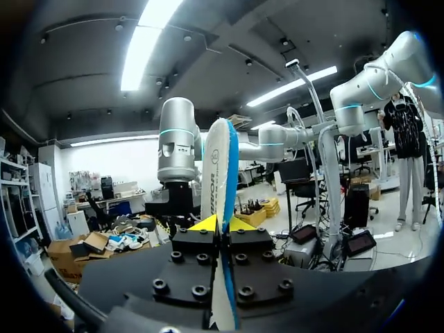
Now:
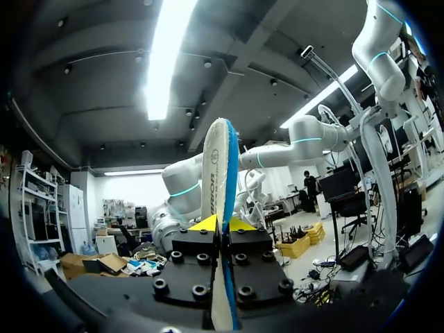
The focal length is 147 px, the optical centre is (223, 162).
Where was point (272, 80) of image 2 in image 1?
[248, 60]
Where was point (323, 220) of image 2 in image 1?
[279, 196]
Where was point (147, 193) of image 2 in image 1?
[112, 161]
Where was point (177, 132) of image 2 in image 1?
[144, 100]
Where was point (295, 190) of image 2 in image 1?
[254, 163]
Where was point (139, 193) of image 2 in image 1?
[104, 163]
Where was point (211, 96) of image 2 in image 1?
[185, 68]
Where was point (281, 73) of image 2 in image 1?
[259, 56]
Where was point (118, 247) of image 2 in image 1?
[88, 222]
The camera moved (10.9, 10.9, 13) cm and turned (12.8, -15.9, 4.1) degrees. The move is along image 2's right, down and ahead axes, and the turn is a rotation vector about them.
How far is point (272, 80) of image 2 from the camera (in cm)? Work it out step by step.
In image 1: (248, 60)
Lens distortion: too large to triangulate
Depth ≈ 286.1 cm
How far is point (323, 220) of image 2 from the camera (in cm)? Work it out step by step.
In image 1: (279, 196)
Lens distortion: too large to triangulate
Depth ≈ 272.6 cm
